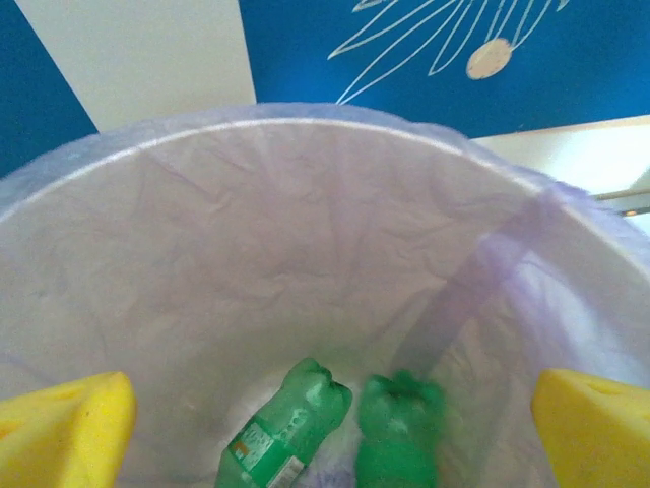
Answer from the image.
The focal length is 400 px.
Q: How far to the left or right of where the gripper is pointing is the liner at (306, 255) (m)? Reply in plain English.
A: The left/right gap between the gripper fingers and the liner at (306, 255) measures 0.014 meters to the left.
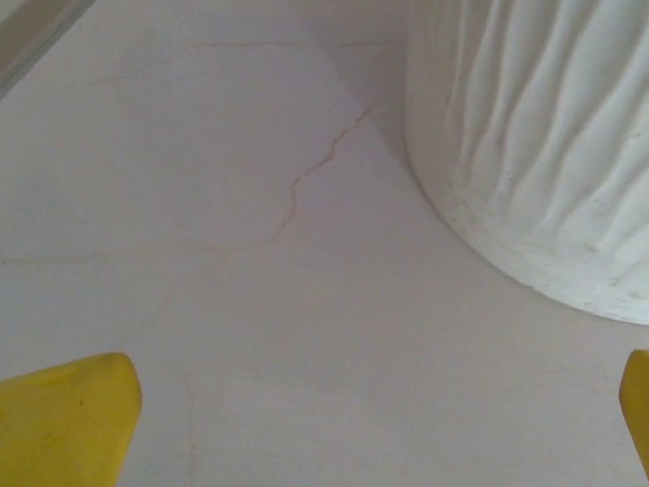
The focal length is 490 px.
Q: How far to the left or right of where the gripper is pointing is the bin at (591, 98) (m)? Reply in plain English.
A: The left/right gap between the gripper fingers and the bin at (591, 98) measures 0.055 meters to the right.
